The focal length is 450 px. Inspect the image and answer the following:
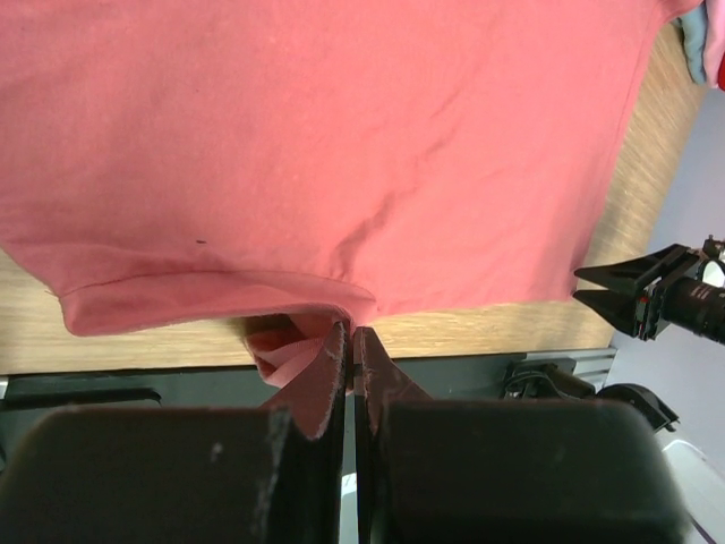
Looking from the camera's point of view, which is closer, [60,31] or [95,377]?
[60,31]

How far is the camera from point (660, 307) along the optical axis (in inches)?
19.48

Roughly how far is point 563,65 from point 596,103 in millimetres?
96

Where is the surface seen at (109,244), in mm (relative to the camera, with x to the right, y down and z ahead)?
(-122, -14, 212)

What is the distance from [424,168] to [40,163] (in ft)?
0.787

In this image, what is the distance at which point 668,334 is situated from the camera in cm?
74.8

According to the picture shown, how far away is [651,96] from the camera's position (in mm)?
585

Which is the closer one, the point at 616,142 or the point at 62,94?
the point at 62,94

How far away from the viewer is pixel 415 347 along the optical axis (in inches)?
15.91

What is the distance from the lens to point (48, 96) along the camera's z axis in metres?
0.180

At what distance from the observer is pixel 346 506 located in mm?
393

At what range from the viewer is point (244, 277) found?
0.261 metres

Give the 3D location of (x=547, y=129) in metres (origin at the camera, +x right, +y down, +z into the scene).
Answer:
(0.181, -0.142, 0.434)

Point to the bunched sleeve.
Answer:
(289,346)

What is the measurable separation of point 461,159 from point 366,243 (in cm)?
11.2

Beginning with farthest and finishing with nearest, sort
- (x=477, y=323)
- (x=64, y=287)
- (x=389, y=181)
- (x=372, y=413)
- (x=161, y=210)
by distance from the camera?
(x=477, y=323)
(x=389, y=181)
(x=161, y=210)
(x=64, y=287)
(x=372, y=413)

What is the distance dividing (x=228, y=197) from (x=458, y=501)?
0.236 metres

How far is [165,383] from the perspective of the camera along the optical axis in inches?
9.99
